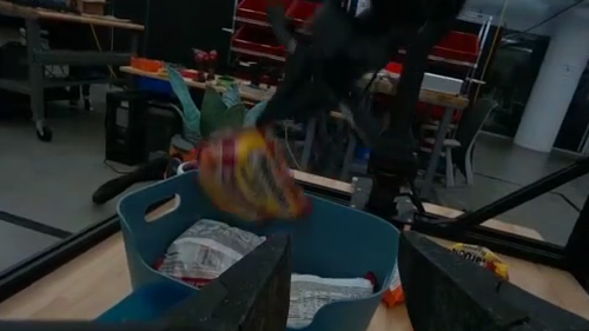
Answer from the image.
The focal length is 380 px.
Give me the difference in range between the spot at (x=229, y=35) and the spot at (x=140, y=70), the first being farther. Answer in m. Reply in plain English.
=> 0.67 meters.
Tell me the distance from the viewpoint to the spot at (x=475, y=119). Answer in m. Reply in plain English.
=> Its depth is about 2.82 meters.
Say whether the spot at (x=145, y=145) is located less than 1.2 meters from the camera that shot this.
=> No.
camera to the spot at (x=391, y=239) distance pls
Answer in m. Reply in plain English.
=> Approximately 0.41 meters.
